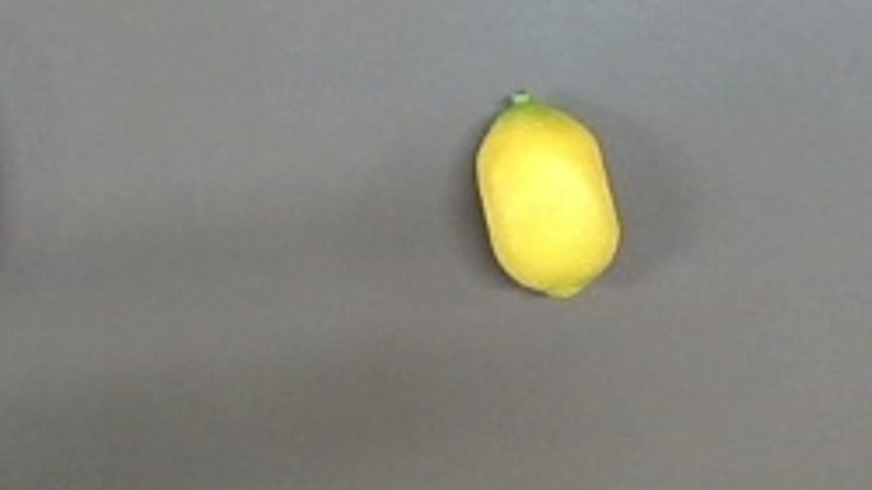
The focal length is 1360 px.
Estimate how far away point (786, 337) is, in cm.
63.8
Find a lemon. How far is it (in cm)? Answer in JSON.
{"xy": [541, 169], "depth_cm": 58.0}
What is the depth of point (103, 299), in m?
0.651
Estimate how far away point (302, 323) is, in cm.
64.8
